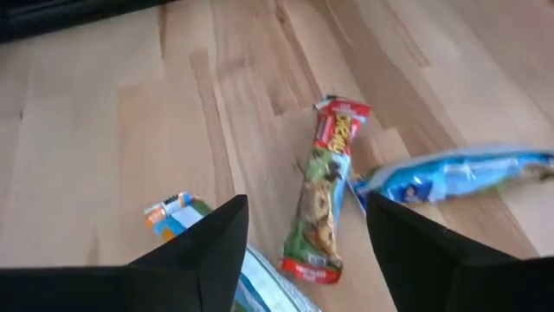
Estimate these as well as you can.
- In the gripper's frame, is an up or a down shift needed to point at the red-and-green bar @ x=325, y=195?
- Down
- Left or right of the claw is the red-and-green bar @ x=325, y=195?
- Right
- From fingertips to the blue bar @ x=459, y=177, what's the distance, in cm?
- Around 12.4 centimetres
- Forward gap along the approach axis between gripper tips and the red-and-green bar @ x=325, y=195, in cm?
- Around 6.3 centimetres
